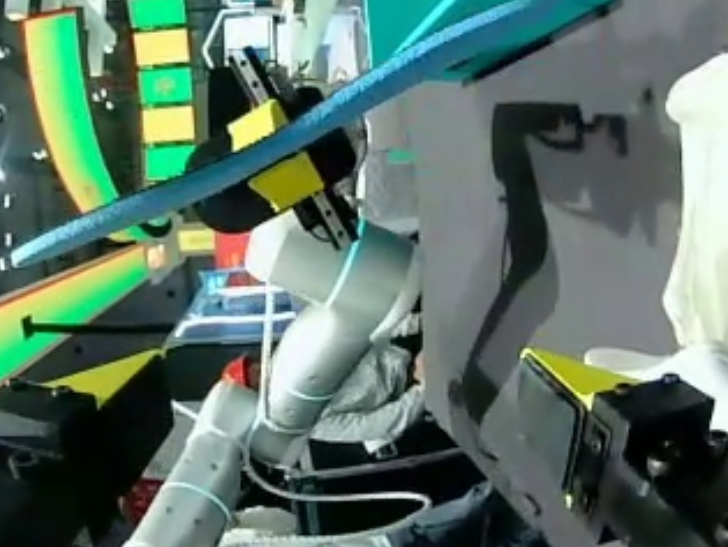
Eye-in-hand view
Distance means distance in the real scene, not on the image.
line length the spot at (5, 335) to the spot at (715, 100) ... 7493 millimeters
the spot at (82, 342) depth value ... 6882 millimeters
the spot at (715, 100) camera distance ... 165 millimeters
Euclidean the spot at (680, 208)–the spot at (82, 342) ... 8168 millimeters
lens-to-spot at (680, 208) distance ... 317 millimeters
